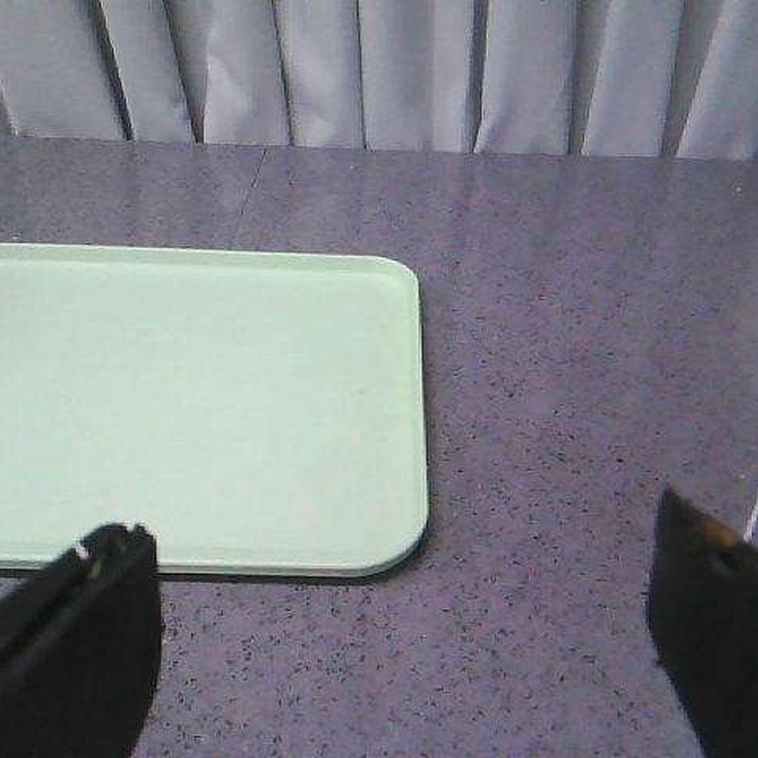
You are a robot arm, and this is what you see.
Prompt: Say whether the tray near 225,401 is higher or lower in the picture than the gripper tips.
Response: higher

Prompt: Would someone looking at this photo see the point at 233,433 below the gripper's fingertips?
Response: no

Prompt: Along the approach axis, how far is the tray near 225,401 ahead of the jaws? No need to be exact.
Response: 284 mm

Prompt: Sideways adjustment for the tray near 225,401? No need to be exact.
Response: 90 mm left

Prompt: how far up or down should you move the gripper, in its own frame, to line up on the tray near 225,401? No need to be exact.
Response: 96 mm down

